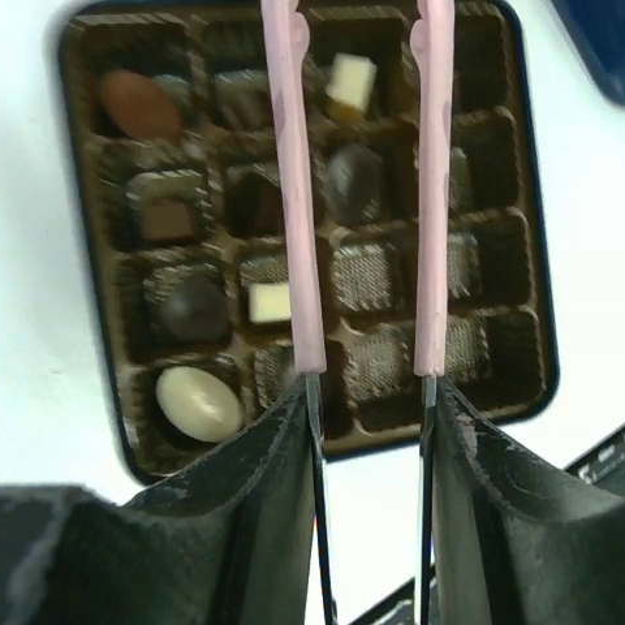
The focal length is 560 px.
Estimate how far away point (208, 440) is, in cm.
24.7
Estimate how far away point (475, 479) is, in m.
0.08
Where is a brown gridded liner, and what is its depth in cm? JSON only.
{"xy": [185, 44], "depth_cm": 21.8}
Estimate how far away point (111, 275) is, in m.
0.21
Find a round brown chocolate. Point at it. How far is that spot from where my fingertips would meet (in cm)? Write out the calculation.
Where the fingertips would meet: pixel (372, 385), depth ~ 14.9 cm
Round brown chocolate: pixel (197, 305), depth ~ 24.1 cm
Forward = object depth - fingertip depth = 24.1 - 14.9 = 9.2 cm
Right of the fingertips ~ -7.7 cm
Down from the fingertips ~ -2.3 cm
Straight-line distance = sqrt(forward**2 + right**2 + down**2) = sqrt(9.2**2 + (-7.7)**2 + (-2.3)**2) = 12.2 cm
